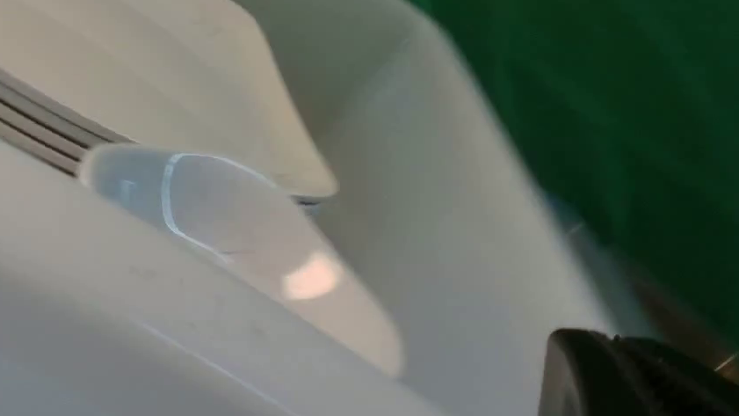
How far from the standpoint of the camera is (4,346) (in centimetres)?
11.3

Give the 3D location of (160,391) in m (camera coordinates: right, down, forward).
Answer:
(-0.032, 0.028, 0.121)

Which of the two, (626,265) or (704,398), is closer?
(704,398)

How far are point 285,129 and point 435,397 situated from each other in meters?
0.18

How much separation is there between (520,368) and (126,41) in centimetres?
27.5

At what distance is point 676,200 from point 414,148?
0.34 m

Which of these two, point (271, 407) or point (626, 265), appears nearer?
point (271, 407)

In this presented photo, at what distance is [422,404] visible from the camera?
162mm

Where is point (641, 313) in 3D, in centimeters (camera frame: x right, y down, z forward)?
(24.8, 9.6, 75.2)

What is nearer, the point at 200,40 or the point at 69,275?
the point at 69,275

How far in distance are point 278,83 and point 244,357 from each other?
37.2cm

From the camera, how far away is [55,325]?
4.47 inches

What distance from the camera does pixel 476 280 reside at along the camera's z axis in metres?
0.36

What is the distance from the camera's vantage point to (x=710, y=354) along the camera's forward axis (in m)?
0.81

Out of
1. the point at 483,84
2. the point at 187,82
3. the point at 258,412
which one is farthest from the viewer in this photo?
the point at 483,84

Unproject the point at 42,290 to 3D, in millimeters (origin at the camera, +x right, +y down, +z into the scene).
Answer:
(-47, 12, 112)

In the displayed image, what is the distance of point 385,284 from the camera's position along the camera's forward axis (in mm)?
418

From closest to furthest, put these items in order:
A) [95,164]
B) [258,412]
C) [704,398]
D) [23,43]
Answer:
[704,398]
[258,412]
[95,164]
[23,43]

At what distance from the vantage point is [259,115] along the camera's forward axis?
1.493 ft

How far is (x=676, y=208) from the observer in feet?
2.38

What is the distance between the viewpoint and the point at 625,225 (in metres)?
0.73

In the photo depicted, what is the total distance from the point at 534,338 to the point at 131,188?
0.535 ft

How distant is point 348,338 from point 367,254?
162mm
